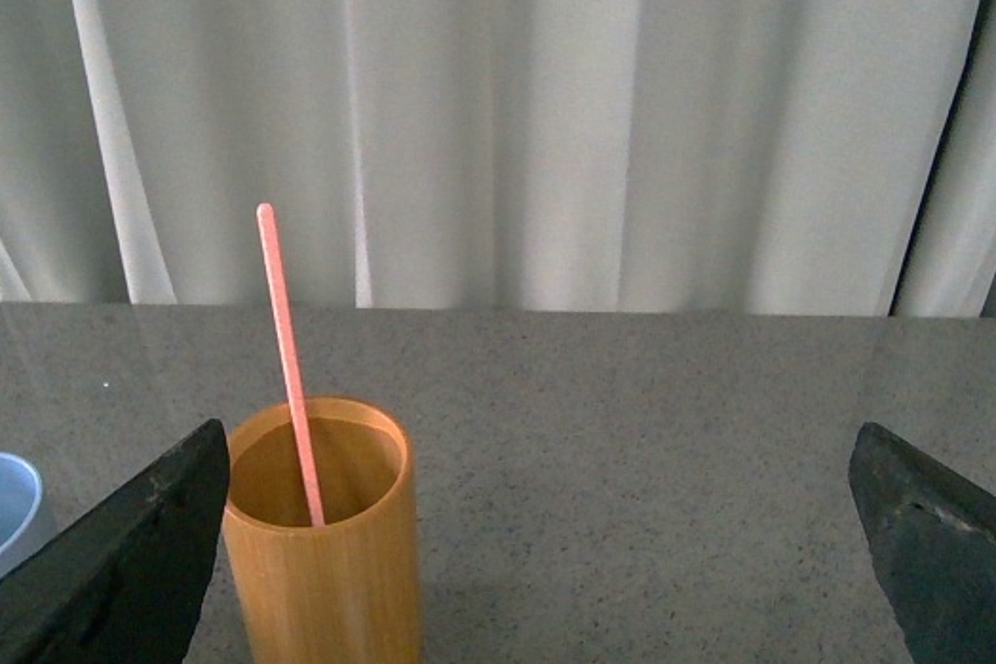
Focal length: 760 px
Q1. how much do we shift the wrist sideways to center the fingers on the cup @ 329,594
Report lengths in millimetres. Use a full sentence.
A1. The arm's lateral step to align the jaws with the cup @ 329,594 is 60 millimetres left.

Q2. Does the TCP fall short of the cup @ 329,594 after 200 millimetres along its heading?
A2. Nope.

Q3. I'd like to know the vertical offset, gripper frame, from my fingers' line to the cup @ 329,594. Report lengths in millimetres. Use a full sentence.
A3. On the wrist cam picture, the cup @ 329,594 is away from where the fingers aim, vertically, by 184 millimetres down.

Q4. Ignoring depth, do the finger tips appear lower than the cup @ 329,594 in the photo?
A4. Nope.

